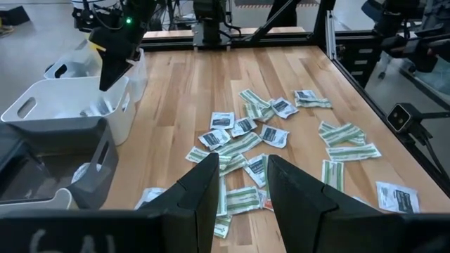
How much farther forward along the gripper's pointing direction is the green-and-white strip packet at (342, 154) than the fingertips, in centimeters? Tell me briefly. -> Around 28.0 centimetres forward.
On which side, left or right, of the fingers is the green-and-white strip packet at (342, 154)? Tell me briefly. -> Hmm, right.
What lateral offset separates the white packet at (274, 135) from the gripper's fingertips, in centimeters? Tell me briefly. -> Probably 8.4 centimetres right.
How far should the end effector advance along its axis to be level with the white packet at (274, 135), in centimeters? Tell me briefly. -> I'd say 32.4 centimetres.
